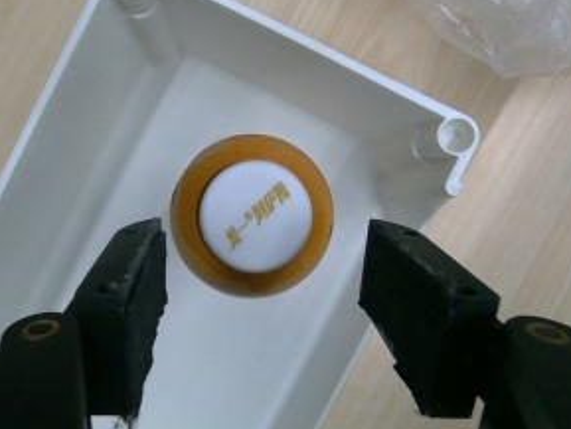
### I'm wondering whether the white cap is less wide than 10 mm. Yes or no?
No

